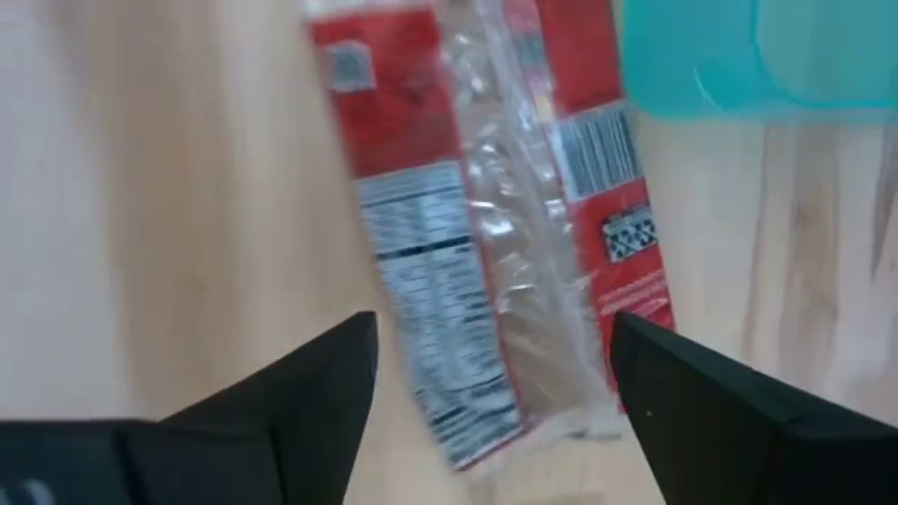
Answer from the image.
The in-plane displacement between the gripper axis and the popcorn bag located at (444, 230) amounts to 0.5 in to the left and 0.6 in up.
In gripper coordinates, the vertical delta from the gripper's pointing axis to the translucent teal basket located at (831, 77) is 2.3 in up.
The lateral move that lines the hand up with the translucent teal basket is 5.9 in to the right.
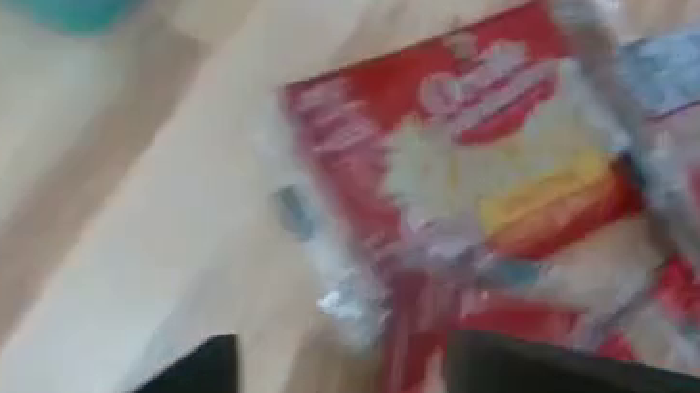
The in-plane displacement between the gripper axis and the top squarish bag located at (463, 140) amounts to 2.5 in to the right and 0.5 in up.
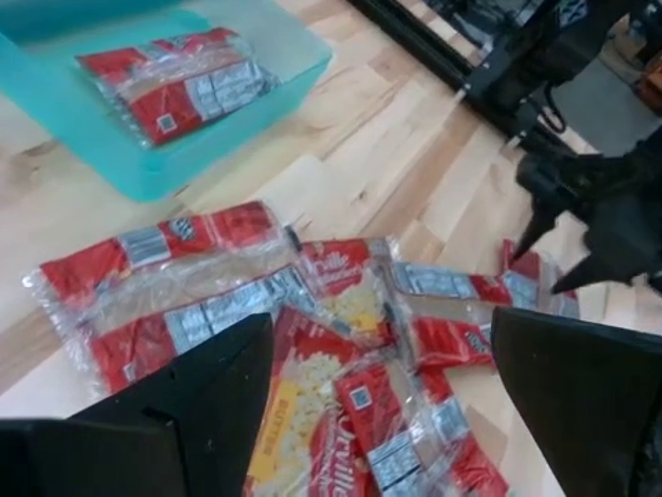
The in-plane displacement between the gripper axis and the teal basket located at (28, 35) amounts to 10.7 in to the left and 3.9 in up.
